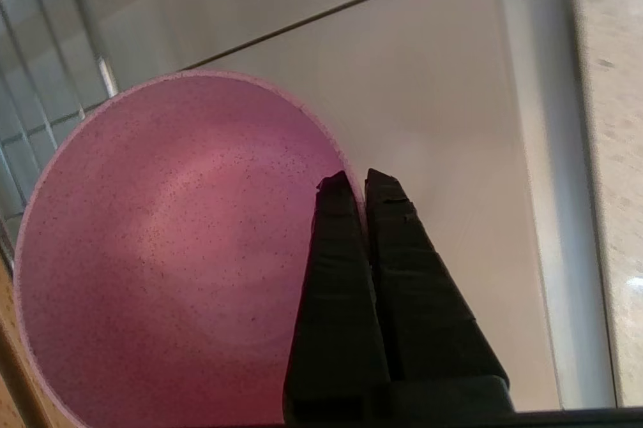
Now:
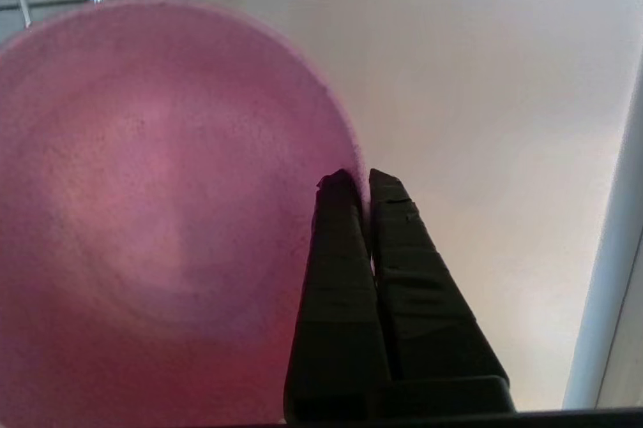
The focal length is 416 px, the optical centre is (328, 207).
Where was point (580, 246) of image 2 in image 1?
[485, 191]
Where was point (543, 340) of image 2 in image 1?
[489, 283]
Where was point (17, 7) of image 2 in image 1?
[80, 111]
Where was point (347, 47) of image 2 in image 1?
[273, 82]
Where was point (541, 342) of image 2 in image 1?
[489, 286]
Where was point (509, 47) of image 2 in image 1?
[375, 51]
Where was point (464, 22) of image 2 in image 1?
[339, 43]
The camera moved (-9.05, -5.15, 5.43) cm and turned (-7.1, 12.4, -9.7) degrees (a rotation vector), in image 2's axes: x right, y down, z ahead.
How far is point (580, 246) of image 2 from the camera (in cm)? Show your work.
In image 1: (485, 191)
Lens distortion: small
Without the rotation = (485, 191) rotated by (7.1, -12.4, 9.7) degrees = (394, 159)
Disparity in x = 394 - 580 = -186 px
Pixels from centre = 394 - 328 = 66 px
Depth = (focal length * move right - pixels from centre * move ahead) / disparity = (416 * (-9.05) - 66 * 5.43) / (-186) = (-3764.8 - 358.38) / (-186) = -4123.18 / (-186) = 22.2 cm
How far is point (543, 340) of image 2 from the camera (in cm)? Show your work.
In image 1: (489, 283)
Lens distortion: small
Without the rotation = (489, 283) rotated by (7.1, -12.4, 9.7) degrees = (381, 245)
Disparity in x = 381 - 543 = -162 px
Pixels from centre = 381 - 328 = 53 px
Depth = (focal length * move right - pixels from centre * move ahead) / disparity = (416 * (-9.05) - 53 * 5.43) / (-162) = (-3764.8 - 287.79) / (-162) = -4052.59 / (-162) = 25.0 cm
